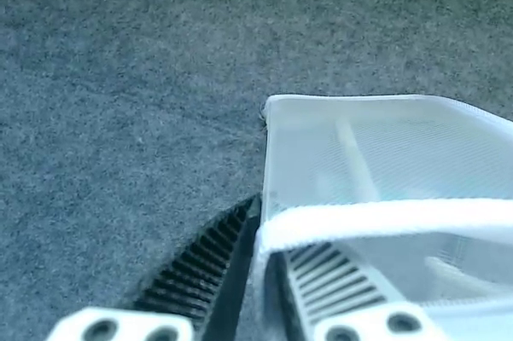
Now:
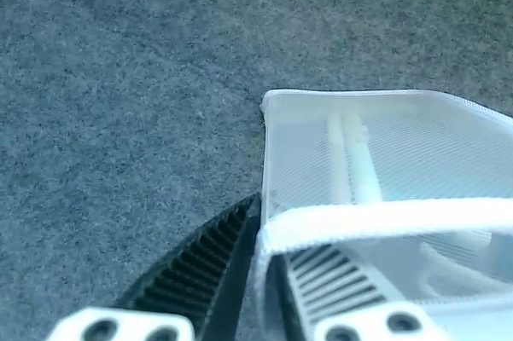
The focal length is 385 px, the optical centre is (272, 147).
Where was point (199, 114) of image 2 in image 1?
[139, 140]
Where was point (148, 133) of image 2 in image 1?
[92, 169]
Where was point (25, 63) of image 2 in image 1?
out of view
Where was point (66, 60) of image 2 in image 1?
[0, 114]
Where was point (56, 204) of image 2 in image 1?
[11, 258]
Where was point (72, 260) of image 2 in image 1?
[36, 311]
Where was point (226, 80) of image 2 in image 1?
[161, 102]
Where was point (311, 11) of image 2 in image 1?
[233, 20]
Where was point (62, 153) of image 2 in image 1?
[9, 206]
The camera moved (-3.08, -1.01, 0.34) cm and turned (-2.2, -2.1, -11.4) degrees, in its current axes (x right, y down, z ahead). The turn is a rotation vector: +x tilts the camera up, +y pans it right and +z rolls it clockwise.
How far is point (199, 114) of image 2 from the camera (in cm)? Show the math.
Match in image 1: (139, 140)
Lens distortion: small
Corrected for the turn = (139, 140) rotated by (2.2, 2.1, 11.4) degrees = (160, 101)
Shift in x = 160 − 199 = -39 px
Pixels from centre = 160 − 272 = -112 px
Depth = (focal length × move right − pixels from centre × move ahead) / shift = (385 × (-3.08) − (-112) × 0.34) / (-39) = (-1185.8 − (-38.08)) / (-39) = -1147.72 / (-39) = 29.4 cm
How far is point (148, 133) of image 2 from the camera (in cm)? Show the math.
Match in image 1: (92, 169)
Lens distortion: small
Corrected for the turn = (92, 169) rotated by (2.2, 2.1, 11.4) degrees = (109, 120)
Shift in x = 109 − 148 = -39 px
Pixels from centre = 109 − 272 = -163 px
Depth = (focal length × move right − pixels from centre × move ahead) / shift = (385 × (-3.08) − (-163) × 0.34) / (-39) = (-1185.8 − (-55.42)) / (-39) = -1130.38 / (-39) = 29.0 cm
